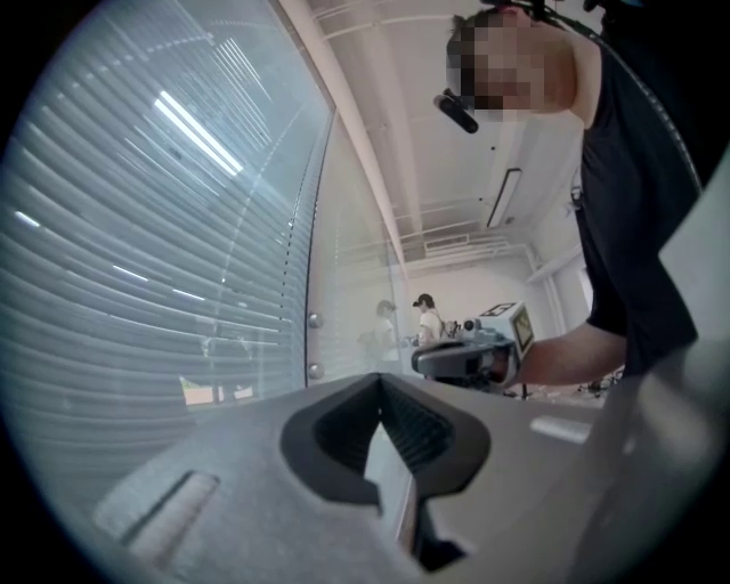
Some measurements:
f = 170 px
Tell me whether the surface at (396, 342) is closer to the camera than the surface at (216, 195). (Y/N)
N
